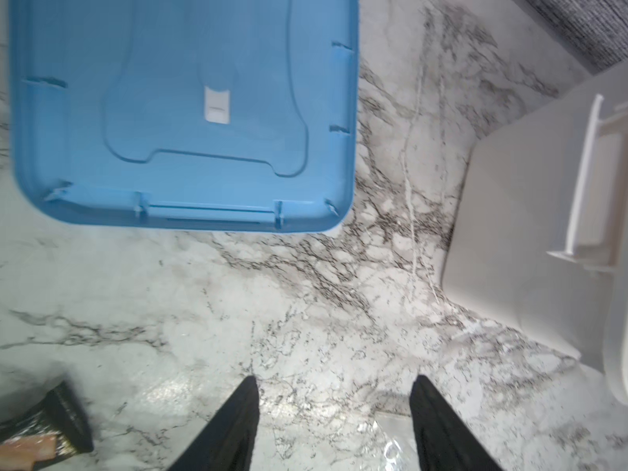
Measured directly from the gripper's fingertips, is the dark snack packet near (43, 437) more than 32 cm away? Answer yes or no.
No.
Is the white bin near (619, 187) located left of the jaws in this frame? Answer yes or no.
No.
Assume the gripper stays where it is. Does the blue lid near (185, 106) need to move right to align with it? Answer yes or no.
Yes.
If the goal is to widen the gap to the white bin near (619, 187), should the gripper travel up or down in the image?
Down.
